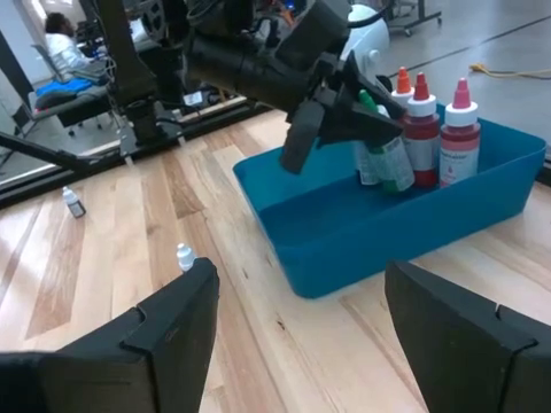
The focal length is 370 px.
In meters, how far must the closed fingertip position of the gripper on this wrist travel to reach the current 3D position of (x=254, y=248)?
0.29

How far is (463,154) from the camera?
352mm

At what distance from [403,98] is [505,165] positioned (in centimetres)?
12.4

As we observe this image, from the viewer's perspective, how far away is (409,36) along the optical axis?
14.268 feet

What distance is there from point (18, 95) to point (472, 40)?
4.84 m

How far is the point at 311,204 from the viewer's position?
1.456 ft

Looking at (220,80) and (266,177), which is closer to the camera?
(220,80)

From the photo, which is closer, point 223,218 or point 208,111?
point 223,218

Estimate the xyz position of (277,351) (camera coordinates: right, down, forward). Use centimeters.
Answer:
(0.1, 11.2, 28.6)

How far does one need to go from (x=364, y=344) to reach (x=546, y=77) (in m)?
3.18

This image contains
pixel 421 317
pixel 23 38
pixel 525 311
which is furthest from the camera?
pixel 23 38

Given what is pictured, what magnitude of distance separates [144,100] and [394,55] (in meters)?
3.73

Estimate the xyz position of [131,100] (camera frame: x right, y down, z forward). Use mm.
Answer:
(-261, -192, 664)

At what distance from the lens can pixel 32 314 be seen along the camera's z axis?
1.287 feet

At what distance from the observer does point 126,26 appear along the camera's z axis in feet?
1.89

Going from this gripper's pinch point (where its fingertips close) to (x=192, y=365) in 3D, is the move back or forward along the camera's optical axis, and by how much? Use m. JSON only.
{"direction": "back", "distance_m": 0.031}

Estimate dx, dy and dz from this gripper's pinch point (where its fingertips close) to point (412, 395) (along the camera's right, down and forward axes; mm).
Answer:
(80, 102, 128)

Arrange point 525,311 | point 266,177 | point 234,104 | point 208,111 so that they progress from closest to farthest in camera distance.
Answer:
point 525,311
point 266,177
point 234,104
point 208,111

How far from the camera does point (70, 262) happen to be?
465 mm

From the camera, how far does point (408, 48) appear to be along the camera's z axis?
12.829 feet

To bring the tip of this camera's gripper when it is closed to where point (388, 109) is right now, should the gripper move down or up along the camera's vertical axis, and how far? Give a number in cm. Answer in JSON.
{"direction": "up", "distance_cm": 11.4}

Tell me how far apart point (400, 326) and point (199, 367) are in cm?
5.2

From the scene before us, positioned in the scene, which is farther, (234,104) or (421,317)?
(234,104)

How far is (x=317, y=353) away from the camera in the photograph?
27.7 centimetres

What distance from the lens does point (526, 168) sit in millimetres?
315

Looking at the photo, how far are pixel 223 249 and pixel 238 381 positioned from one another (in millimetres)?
165

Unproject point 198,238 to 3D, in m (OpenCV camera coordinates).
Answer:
(-0.093, 0.038, 0.444)
